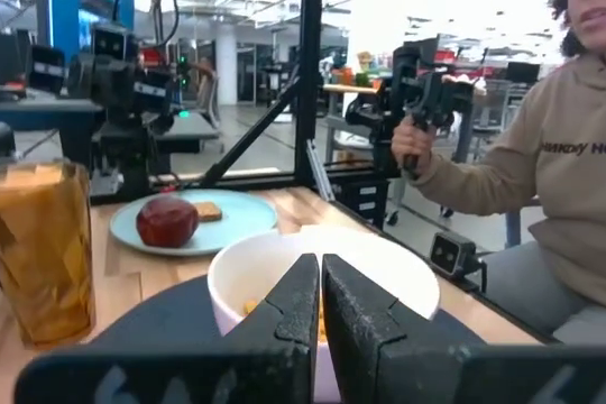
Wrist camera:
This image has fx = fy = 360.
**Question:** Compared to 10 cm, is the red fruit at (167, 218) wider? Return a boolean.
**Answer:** false

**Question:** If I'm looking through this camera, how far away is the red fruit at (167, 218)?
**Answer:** 19.3 in

